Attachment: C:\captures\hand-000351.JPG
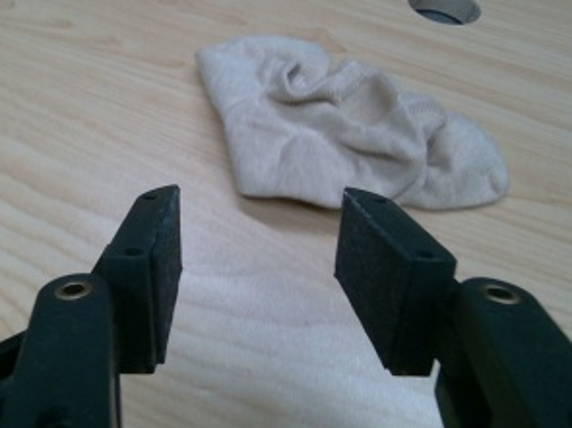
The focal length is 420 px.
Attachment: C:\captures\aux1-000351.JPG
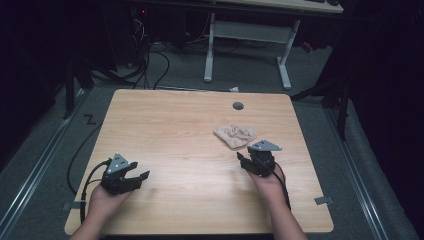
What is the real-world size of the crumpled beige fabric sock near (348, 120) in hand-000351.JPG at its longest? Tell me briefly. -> Looks like 136 millimeters.
